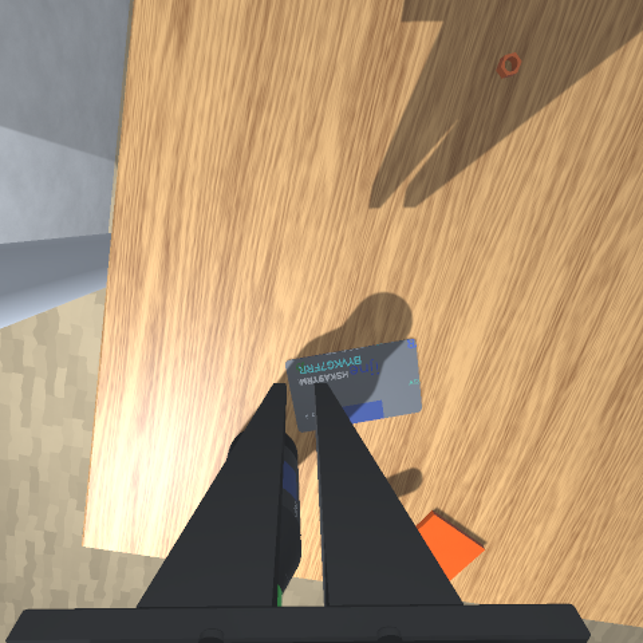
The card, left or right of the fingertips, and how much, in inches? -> 1.5 right
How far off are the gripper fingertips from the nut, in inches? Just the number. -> 8.0
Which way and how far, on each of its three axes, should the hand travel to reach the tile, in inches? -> 4.4 right, 7.1 down and 1.9 forward
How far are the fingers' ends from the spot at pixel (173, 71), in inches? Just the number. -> 6.9
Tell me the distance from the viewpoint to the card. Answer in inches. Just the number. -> 9.7
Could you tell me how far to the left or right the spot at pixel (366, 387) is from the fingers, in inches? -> 1.7 right
